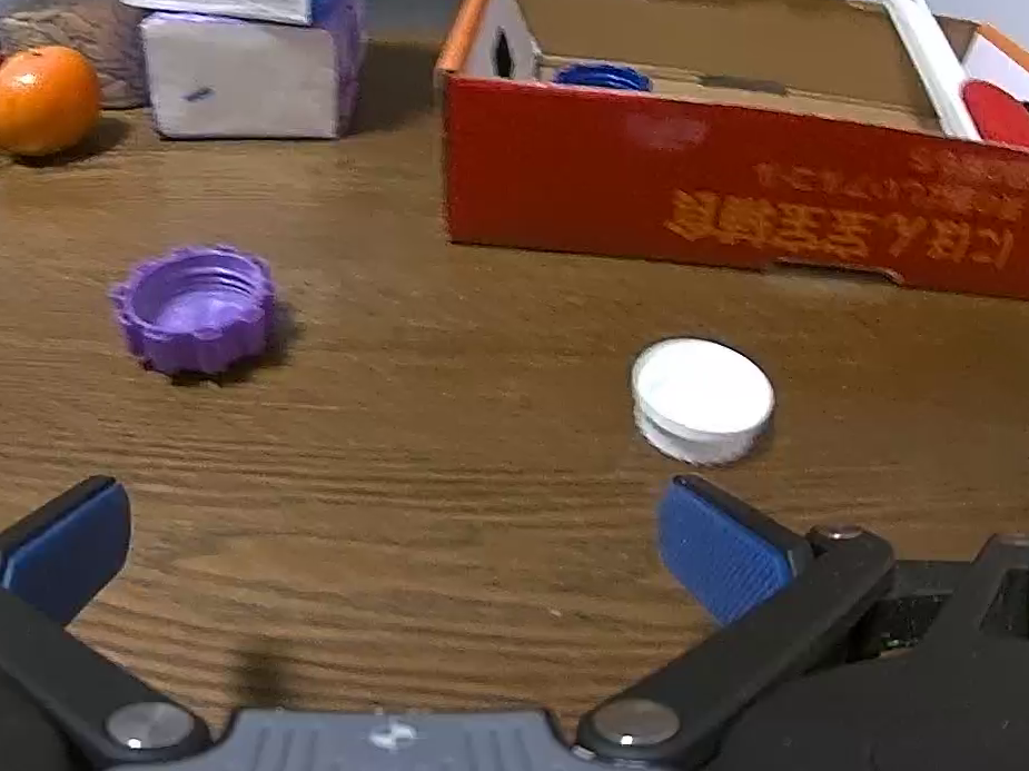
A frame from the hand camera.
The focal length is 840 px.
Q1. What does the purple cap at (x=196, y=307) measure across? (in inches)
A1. approximately 2.1 inches

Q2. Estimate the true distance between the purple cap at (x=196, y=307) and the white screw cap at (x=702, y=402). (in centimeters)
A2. approximately 16.6 centimeters

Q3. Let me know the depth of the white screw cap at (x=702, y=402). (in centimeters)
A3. approximately 22.8 centimeters

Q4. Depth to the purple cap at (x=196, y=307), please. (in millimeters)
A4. approximately 277 millimeters

